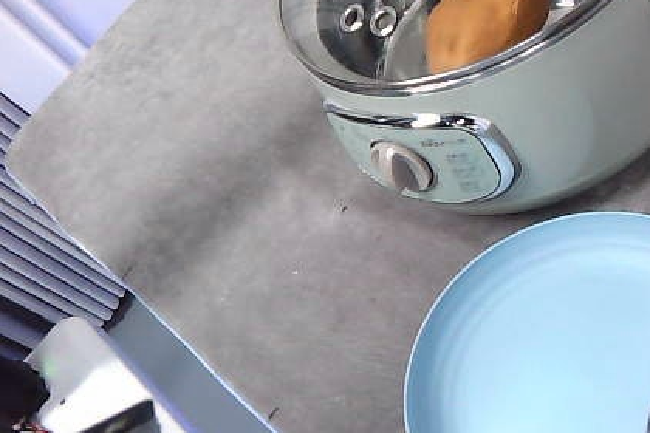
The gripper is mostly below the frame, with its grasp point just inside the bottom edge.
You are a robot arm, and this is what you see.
Alignment to the potato seen at (488,8), two components please: lateral and vertical. Give it in cm. Roughly is fine.
5 cm right and 7 cm up
Could you estimate how far the potato seen at (488,8) is from the camera (cm)? Roughly is fine.
~40 cm
